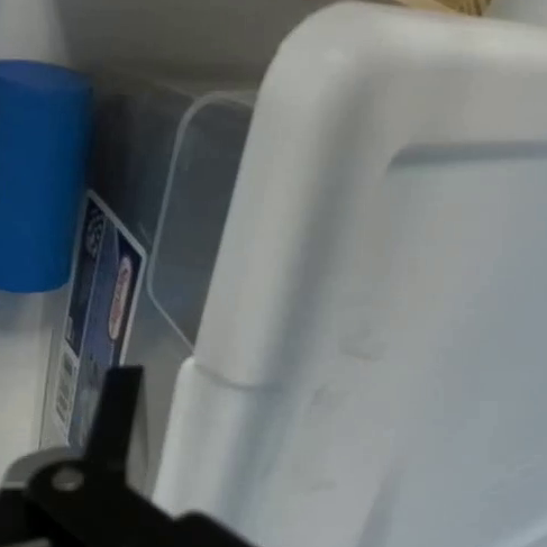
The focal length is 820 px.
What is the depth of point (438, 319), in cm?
19.4
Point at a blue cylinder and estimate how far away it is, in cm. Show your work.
Pixel: (33, 94)
Edges: (22, 292), (39, 63)
Size in pixels = √((39 − 22)² + (292 − 63)²) = 230 px
Actual size ≈ 6.6 cm
Depth = focal length × actual size / size in pixels = 820 × 6.6 / 230 = 23.5 cm
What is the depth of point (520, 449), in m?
0.265
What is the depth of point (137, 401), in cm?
14.0
